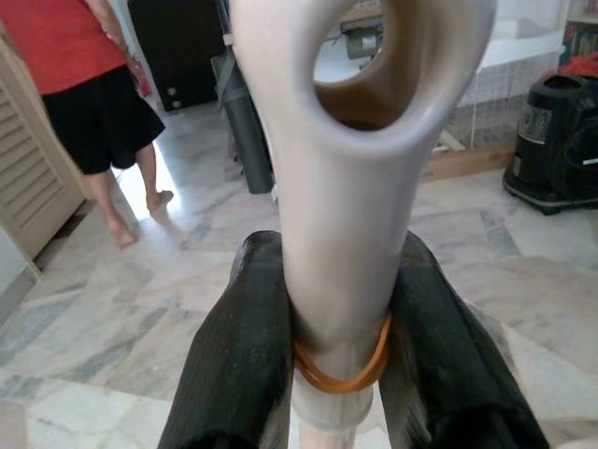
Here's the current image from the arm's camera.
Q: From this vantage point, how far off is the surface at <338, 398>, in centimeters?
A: 8.6
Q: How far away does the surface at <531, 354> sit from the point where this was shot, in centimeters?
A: 91.3
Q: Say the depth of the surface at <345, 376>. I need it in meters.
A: 0.076
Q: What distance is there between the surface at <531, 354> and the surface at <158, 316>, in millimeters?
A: 1067
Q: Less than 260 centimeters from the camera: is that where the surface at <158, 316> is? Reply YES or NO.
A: YES.
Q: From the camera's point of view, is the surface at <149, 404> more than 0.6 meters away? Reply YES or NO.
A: YES.
